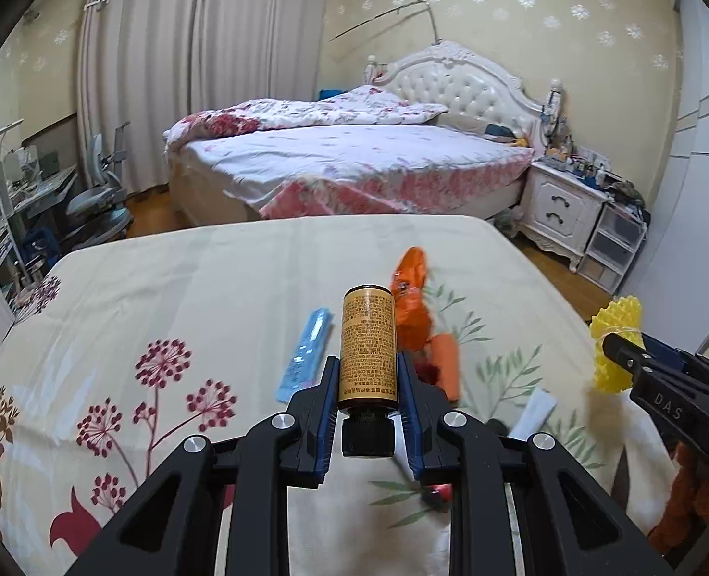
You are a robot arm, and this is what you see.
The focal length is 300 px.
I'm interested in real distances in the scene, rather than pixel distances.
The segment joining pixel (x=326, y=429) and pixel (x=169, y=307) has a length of 26.1 centimeters.
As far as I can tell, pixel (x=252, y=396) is 19.8 centimeters from the camera.
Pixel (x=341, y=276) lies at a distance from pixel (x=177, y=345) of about 18.2 centimeters.
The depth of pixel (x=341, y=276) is 31.8 centimeters.
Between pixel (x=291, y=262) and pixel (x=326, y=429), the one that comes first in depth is pixel (x=326, y=429).
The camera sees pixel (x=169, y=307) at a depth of 26.2 centimeters.
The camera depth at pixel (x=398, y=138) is 113.9 centimeters.
